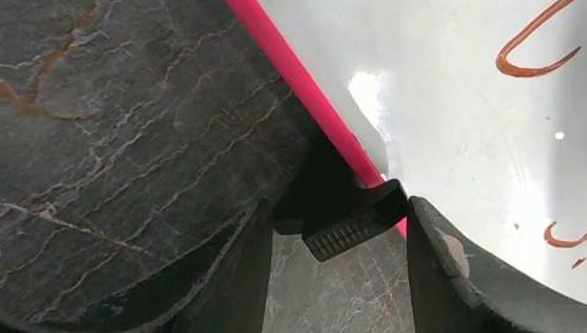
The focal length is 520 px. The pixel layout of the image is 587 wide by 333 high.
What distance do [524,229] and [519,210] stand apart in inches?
0.42

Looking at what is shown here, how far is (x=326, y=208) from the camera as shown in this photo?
150 millimetres

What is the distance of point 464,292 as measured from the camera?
8.1 cm

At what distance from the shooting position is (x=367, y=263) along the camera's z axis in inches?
7.67

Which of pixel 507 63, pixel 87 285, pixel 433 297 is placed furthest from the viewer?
pixel 507 63

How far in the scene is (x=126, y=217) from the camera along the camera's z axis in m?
0.126

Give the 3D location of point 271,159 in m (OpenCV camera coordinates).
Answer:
(-0.006, -0.002, 0.157)

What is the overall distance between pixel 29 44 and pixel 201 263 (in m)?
0.056

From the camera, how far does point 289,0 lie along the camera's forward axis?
11.9cm

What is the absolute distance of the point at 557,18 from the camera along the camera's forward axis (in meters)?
0.137

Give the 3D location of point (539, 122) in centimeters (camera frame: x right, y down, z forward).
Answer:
(7.7, -1.4, 15.6)

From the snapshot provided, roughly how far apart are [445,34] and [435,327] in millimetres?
74

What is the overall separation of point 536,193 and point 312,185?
7.9cm

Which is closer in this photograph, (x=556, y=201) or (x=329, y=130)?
(x=329, y=130)

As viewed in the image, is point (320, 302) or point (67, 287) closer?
point (67, 287)

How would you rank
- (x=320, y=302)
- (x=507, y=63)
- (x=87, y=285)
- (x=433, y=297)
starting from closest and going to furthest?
1. (x=433, y=297)
2. (x=87, y=285)
3. (x=507, y=63)
4. (x=320, y=302)

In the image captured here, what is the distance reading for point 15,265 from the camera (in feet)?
0.359

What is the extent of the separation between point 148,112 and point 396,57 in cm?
6.3

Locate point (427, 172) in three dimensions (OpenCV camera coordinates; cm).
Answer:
(4.1, 0.2, 15.7)

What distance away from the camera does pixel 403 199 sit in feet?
0.482

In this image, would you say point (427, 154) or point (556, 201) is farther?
point (556, 201)

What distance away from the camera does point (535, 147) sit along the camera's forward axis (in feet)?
0.529
